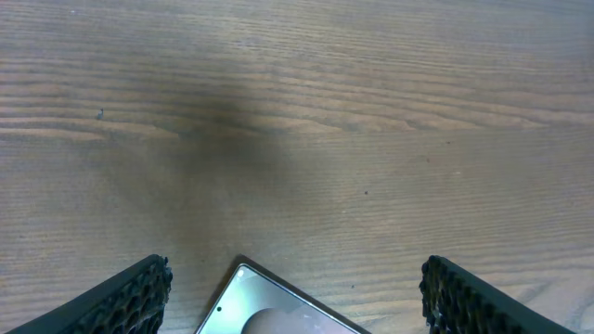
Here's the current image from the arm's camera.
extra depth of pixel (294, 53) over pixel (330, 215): 1.9 in
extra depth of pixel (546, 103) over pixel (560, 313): 3.6 in
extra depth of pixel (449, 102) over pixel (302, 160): 2.6 in
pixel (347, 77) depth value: 13.3 in
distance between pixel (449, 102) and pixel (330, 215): 8.3 in
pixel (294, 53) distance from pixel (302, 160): 5.0 in
